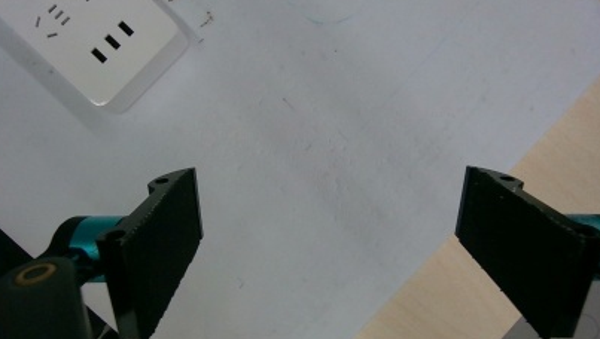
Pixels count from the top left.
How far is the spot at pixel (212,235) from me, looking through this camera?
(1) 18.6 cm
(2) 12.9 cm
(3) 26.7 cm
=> (3) 26.7 cm
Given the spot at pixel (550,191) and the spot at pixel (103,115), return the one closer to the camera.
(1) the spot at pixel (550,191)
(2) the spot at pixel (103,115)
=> (2) the spot at pixel (103,115)
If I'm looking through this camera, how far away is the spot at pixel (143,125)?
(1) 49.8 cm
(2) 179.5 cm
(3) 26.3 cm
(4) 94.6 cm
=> (3) 26.3 cm
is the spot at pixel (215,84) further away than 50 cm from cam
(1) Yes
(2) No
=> (2) No
